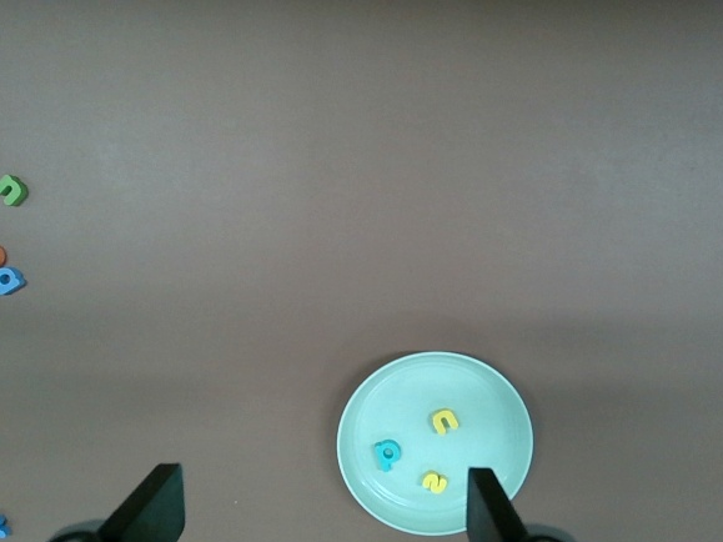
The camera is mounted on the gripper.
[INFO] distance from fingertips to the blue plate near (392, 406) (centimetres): 34.3
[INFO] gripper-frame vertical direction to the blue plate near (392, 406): down
